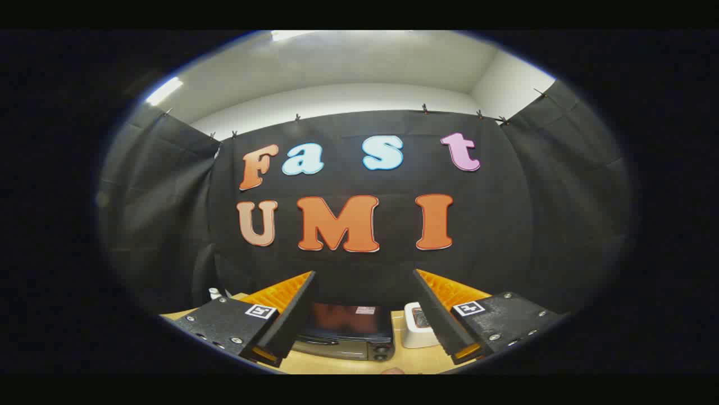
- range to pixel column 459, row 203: 0.785 m
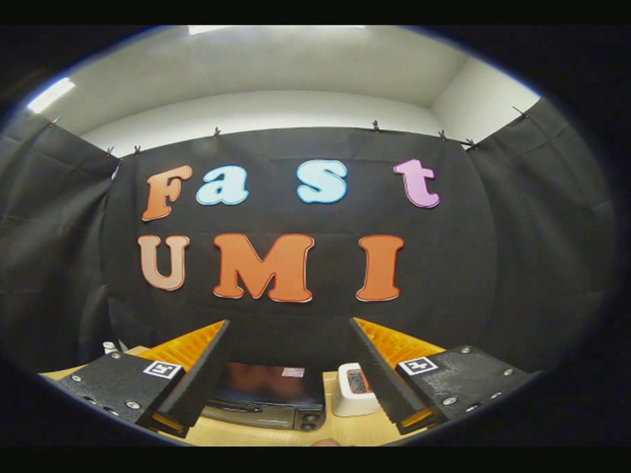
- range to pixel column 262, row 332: 0.770 m
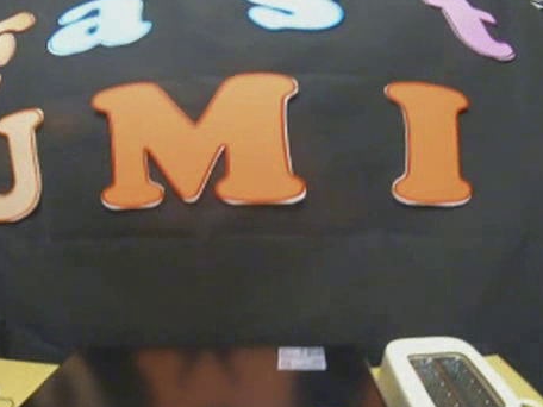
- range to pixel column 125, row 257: 0.736 m
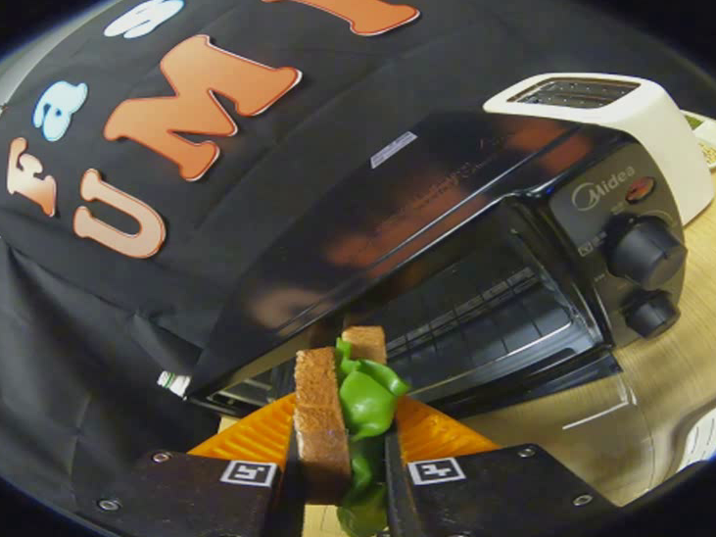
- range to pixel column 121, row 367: 1.001 m
